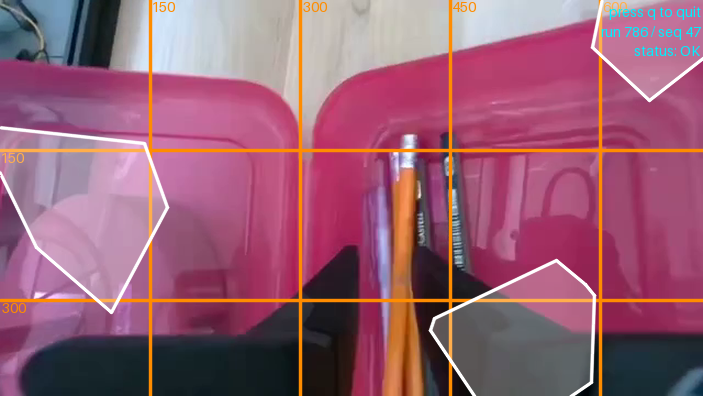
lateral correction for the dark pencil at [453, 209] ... right
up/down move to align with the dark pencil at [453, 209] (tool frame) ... 4 mm up
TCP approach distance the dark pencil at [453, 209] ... 34 mm
